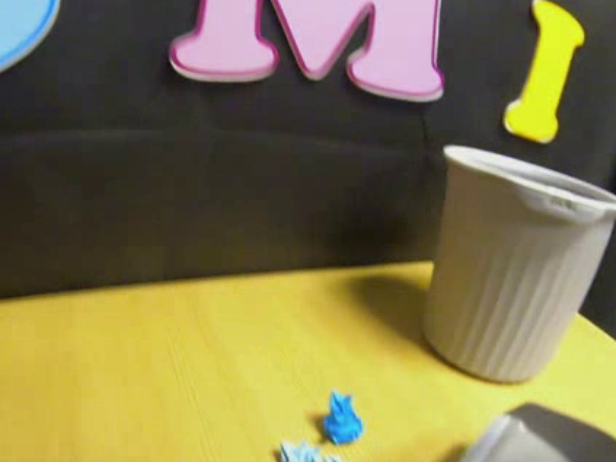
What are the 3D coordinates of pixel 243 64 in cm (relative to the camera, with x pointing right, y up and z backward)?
(-5.2, 19.3, -44.6)

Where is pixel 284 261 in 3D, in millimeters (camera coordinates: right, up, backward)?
(-30, -45, -608)

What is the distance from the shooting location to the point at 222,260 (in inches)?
22.31

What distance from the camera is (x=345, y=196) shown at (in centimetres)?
58.7

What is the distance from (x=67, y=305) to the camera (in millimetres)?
514

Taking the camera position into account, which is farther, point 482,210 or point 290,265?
point 290,265

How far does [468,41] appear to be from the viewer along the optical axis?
0.55 meters

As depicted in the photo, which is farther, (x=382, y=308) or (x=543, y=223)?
(x=382, y=308)

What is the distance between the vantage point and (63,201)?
438 millimetres

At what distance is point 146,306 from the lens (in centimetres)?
53.4

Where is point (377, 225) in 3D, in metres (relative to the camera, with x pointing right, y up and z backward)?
(0.096, 0.012, -0.635)

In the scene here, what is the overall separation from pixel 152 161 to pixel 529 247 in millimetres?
387

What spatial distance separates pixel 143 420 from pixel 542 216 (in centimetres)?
42.8

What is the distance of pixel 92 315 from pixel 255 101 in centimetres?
33.9

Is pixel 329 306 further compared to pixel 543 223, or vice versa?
pixel 329 306

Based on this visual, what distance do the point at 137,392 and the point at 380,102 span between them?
0.45 m

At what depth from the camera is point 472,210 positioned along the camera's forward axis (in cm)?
46.5

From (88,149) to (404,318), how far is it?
0.44 m

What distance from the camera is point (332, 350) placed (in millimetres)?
510

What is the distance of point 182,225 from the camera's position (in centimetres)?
51.7

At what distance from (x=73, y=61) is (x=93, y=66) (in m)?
0.02
